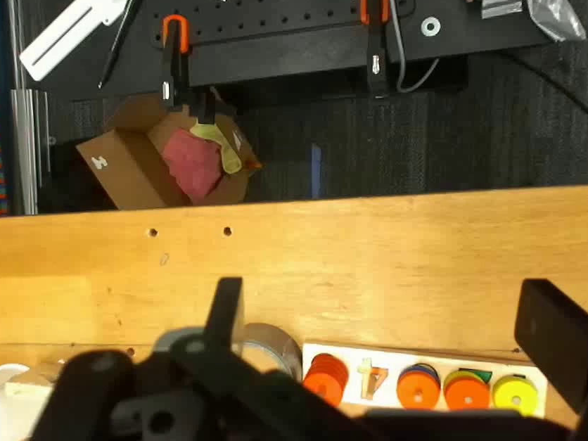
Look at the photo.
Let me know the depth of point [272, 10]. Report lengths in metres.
About 0.562 m
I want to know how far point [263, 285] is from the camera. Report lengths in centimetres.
About 50.7 cm
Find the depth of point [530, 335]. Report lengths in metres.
About 0.156 m
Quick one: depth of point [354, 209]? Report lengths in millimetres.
About 477 mm
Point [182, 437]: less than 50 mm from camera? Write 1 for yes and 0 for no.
0
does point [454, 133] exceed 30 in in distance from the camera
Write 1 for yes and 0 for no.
1
